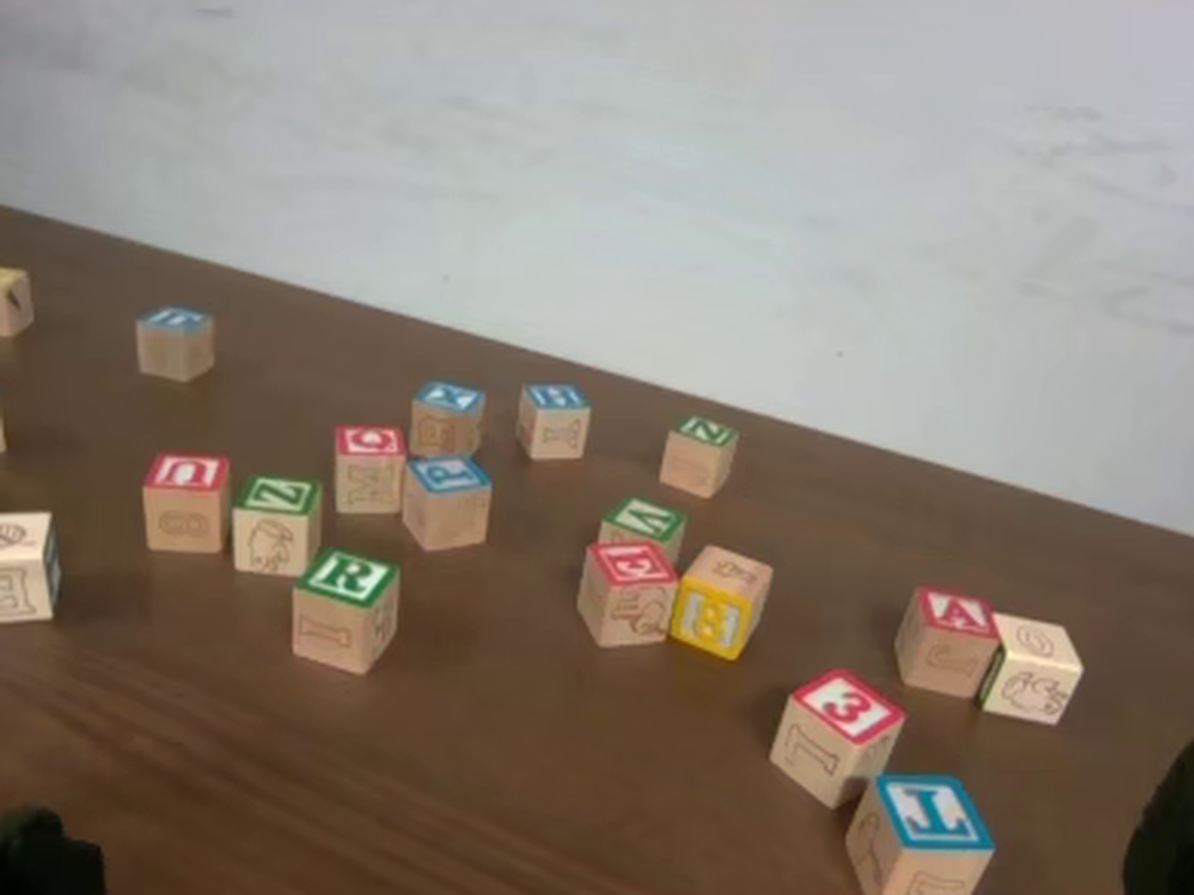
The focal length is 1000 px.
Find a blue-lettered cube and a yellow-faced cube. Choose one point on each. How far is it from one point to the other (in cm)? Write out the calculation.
Blue-lettered cube: at (447, 493), depth ≈ 43.5 cm
Yellow-faced cube: at (728, 581), depth ≈ 40.3 cm
Gap in the image plane ≈ 12.3 cm
Depth gap = 43.5 − 40.3 = 3.2 cm
Total distance = √(gap in the image plane² + depth gap²) = √(12.3² + 3.2²) = 12.7 cm
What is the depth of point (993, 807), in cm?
35.6
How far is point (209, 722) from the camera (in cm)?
33.7
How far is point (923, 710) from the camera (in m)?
0.40
